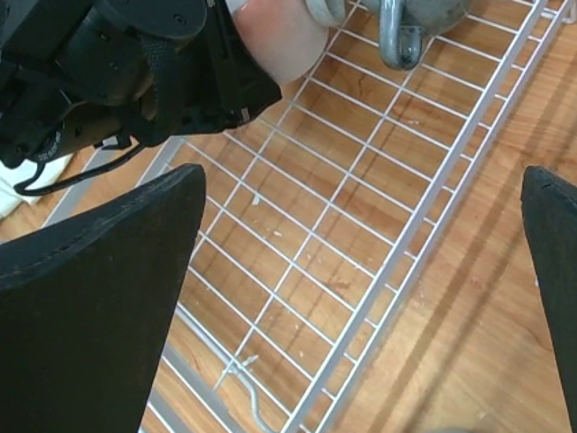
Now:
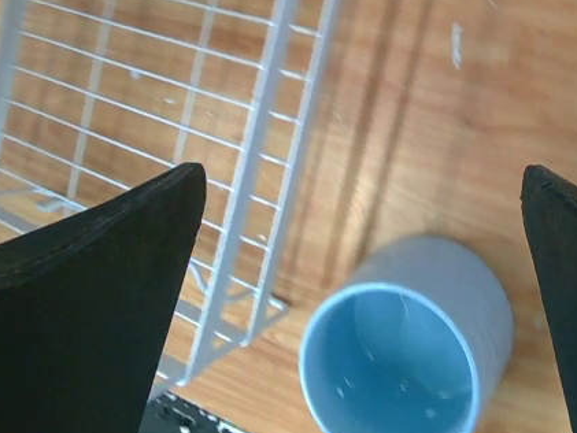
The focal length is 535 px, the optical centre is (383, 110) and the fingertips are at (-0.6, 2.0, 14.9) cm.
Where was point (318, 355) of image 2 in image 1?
out of view
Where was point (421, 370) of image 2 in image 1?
out of view
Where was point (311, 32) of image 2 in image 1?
[433, 224]
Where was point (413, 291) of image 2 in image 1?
out of view
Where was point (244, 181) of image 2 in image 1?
[344, 337]
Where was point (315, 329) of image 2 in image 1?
out of view
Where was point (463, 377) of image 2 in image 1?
out of view
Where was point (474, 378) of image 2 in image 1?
out of view
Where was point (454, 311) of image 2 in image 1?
out of view
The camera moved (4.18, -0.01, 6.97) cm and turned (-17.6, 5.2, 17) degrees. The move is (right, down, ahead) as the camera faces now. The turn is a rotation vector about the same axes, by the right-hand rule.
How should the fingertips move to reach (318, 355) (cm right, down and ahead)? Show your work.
In image 1: out of view, so can't triangulate
Depth ≈ 27.6 cm
Right of the camera ≈ -3.4 cm
Down from the camera ≈ 12.8 cm
From the fingertips = (right, down, depth) − fingertips = (-3.4, 12.8, 27.6) − (-0.6, 2.0, 14.9) = (-2.8, 10.8, 12.7) cm
Between the fingers? no
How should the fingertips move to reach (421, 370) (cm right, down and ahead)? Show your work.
In image 1: out of view, so can't triangulate
Depth ≈ 32.5 cm
Right of the camera ≈ 2.3 cm
Down from the camera ≈ 16.0 cm
From the fingertips = (right, down, depth) − fingertips = (2.3, 16.0, 32.5) − (-0.6, 2.0, 14.9) = (2.9, 14.0, 17.6) cm
Between the fingers? no
